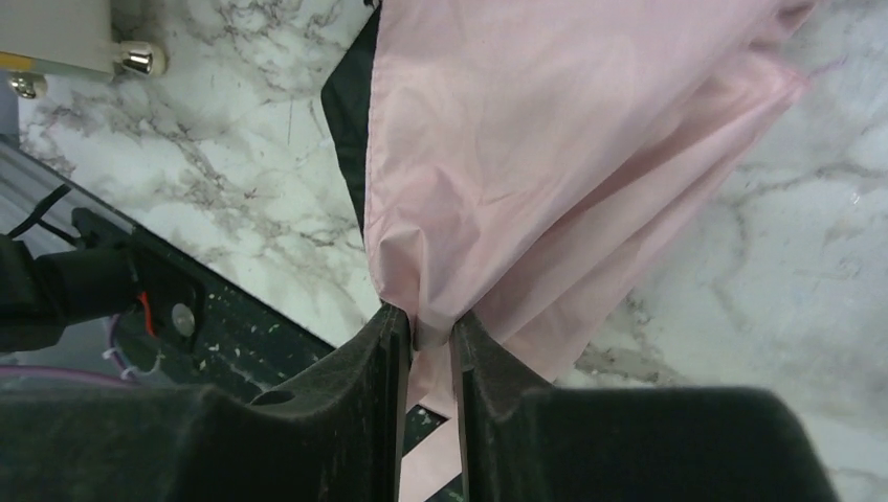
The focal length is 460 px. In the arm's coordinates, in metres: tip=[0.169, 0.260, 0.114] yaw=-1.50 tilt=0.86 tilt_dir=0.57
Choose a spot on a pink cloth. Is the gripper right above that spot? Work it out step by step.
Pink cloth: at (572, 114)
Where the gripper would land: (430, 311)
Error right in the picture ≈ 0.036 m
Error up in the picture ≈ 0.064 m
Picture right, in the arm's axes = (cos(yaw), sin(yaw)) = (cos(-1.50), sin(-1.50)) = (0.071, -0.997)
Picture up, in the arm's axes = (-sin(yaw), cos(yaw)) = (0.997, 0.071)
Move = error right × picture right + error up × picture up = 0.036 × (0.071, -0.997) + 0.064 × (0.997, 0.071) = (0.066, -0.031) m
Target = tip + move = (0.169, 0.260) + (0.066, -0.031) = (0.235, 0.229) m
Length of the move = √(0.066² + (-0.031)²) = 0.073 m
Lined up (within 0.02 m)? 0.073 ≥ 0.02, so no
